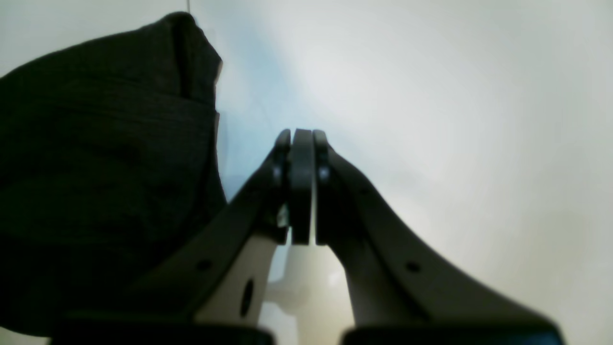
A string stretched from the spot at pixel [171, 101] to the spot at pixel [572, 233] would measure 30.9 centimetres.
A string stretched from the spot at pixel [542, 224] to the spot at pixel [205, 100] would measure 26.2 centimetres.
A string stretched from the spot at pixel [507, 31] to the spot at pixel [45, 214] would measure 37.3 centimetres.
